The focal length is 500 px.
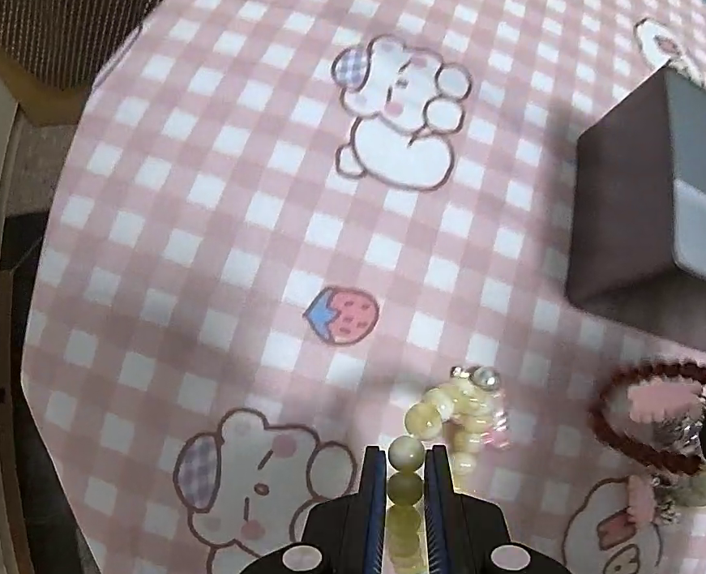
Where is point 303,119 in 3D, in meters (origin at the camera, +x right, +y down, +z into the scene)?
(-0.021, -0.070, 0.199)

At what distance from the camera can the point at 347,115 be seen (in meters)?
0.203

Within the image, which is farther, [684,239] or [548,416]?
[684,239]

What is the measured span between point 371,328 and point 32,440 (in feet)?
2.852

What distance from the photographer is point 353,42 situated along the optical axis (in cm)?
21.3

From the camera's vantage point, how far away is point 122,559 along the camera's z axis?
0.484ft

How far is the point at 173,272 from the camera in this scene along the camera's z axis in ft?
0.578

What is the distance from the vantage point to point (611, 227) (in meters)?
0.175

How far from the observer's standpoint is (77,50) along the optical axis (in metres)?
0.650

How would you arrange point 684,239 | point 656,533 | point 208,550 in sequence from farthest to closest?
1. point 684,239
2. point 656,533
3. point 208,550

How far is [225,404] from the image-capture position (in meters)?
0.168

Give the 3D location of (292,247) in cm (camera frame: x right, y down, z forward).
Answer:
(-2.3, -1.5, 18.5)

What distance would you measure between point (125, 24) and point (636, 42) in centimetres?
66.1

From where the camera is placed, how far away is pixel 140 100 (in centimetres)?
19.0

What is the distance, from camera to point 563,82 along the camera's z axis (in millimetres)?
230

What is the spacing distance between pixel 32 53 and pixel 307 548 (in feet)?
2.912

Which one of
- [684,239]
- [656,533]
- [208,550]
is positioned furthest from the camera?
[684,239]

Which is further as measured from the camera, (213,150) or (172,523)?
(213,150)

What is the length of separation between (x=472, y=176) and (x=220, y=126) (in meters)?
0.108

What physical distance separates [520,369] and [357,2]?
0.190m

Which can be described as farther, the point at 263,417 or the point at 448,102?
the point at 448,102

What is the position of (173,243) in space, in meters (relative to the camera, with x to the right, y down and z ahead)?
(-0.068, -0.017, 0.179)

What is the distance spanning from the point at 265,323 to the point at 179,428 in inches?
1.92
